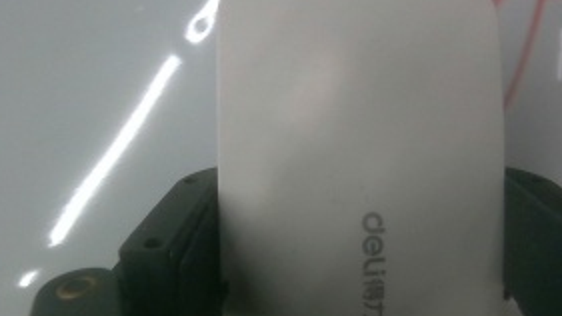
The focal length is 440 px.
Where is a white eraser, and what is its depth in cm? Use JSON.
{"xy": [359, 179], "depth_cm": 8.7}
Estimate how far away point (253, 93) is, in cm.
8.6
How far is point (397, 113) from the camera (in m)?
0.087
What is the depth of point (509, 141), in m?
0.124
